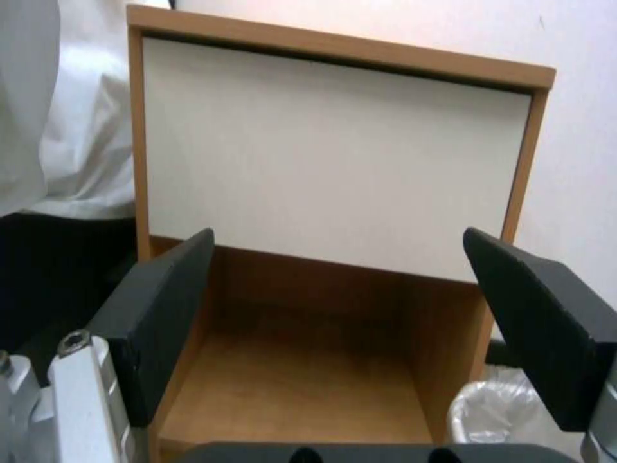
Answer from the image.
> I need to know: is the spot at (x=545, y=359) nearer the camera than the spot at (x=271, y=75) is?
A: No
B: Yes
B: Yes
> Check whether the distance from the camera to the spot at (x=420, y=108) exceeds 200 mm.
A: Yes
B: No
A: Yes
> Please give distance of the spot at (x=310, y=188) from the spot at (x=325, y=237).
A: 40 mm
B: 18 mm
A: 40 mm
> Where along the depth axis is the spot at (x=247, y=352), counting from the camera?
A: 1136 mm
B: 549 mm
B: 549 mm
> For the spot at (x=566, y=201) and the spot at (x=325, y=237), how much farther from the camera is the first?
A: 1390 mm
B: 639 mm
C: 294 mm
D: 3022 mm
C: 294 mm
